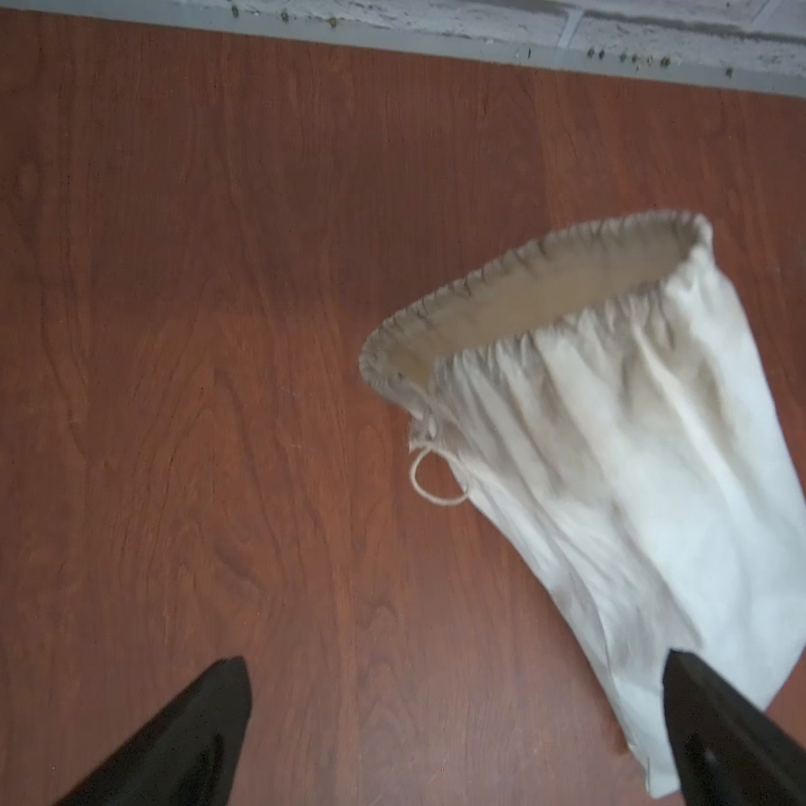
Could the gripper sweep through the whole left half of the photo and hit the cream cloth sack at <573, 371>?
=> no
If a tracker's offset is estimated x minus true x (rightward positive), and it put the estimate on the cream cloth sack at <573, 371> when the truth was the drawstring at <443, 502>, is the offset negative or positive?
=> positive
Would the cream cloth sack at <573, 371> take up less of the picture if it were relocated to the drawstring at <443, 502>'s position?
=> yes
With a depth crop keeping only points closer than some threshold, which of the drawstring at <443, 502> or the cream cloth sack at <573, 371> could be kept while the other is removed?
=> the cream cloth sack
